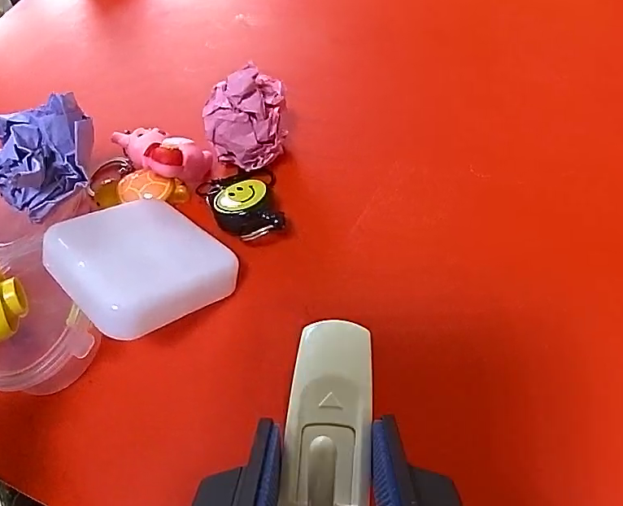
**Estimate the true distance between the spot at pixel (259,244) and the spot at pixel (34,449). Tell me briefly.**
That's roughly 0.116 m.

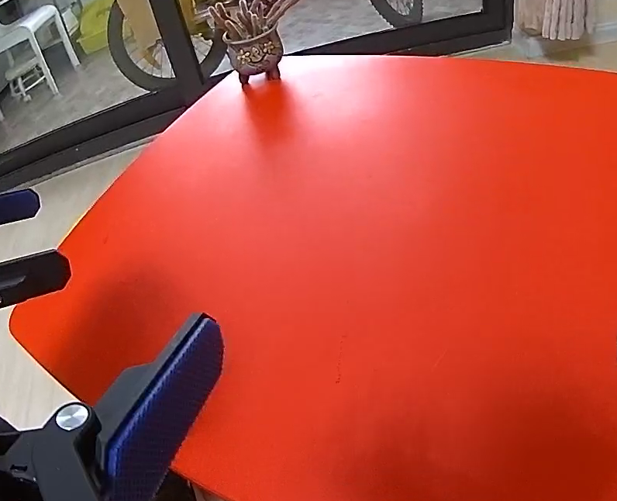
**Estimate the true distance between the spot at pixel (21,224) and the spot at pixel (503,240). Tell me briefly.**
That's roughly 1.667 m.

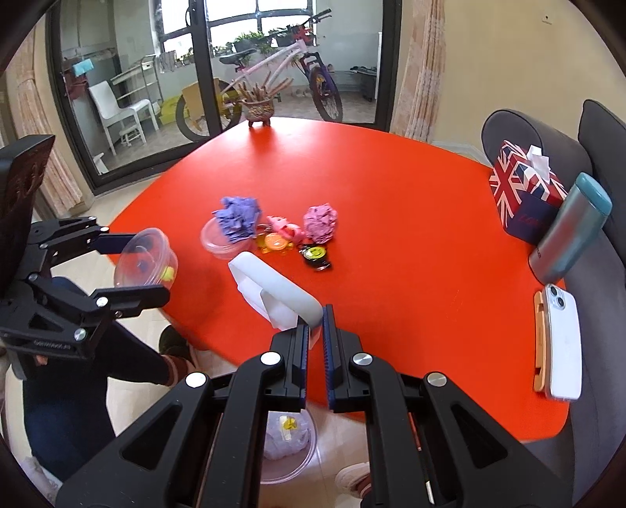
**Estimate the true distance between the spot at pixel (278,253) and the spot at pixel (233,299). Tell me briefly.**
That's roughly 0.071 m.

